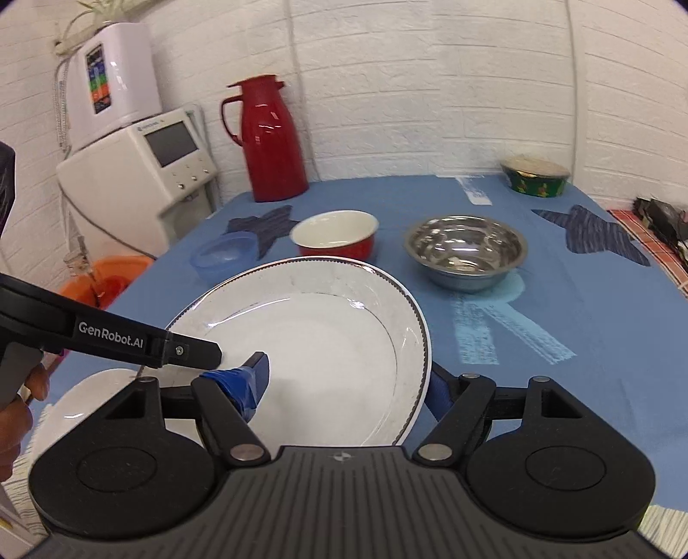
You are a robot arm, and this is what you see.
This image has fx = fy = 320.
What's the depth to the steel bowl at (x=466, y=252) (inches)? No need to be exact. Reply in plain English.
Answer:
From the lens, the steel bowl at (x=466, y=252) is about 15 inches away.
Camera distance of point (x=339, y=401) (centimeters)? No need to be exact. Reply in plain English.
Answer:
Looking through the camera, point (x=339, y=401) is about 14 centimeters away.
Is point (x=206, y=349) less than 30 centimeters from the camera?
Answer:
yes
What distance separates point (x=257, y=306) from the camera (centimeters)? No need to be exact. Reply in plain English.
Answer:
From the viewpoint of this photo, point (x=257, y=306) is 19 centimeters away.
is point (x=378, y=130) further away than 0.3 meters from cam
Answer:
yes
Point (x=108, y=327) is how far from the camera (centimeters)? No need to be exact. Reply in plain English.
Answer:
Point (x=108, y=327) has a depth from the camera of 10 centimeters.
